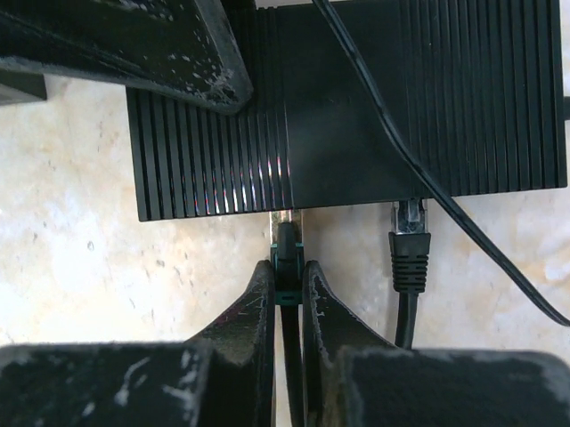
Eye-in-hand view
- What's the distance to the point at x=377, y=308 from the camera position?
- 151 millimetres
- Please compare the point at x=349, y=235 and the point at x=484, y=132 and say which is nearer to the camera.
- the point at x=484, y=132
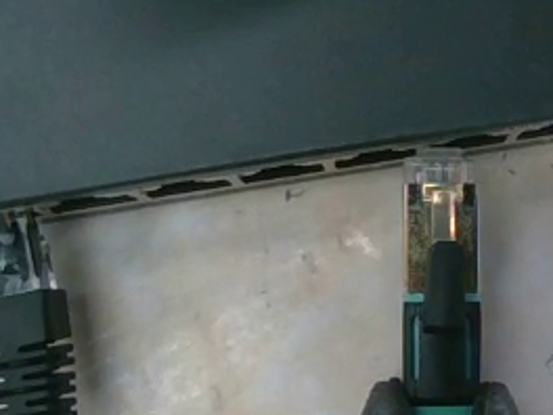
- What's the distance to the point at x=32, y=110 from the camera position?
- 137 millimetres
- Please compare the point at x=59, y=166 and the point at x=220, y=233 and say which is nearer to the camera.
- the point at x=59, y=166
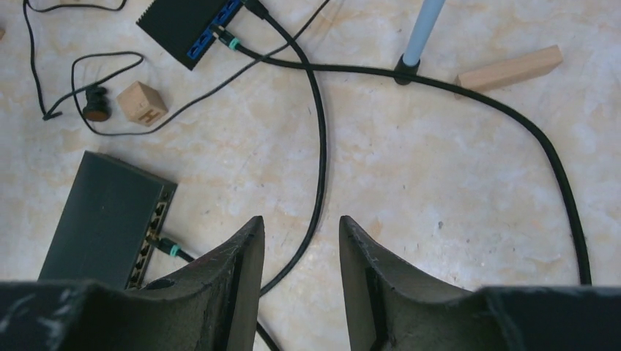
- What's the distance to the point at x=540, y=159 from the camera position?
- 261 millimetres
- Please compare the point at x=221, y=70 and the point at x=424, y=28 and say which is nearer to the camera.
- the point at x=424, y=28
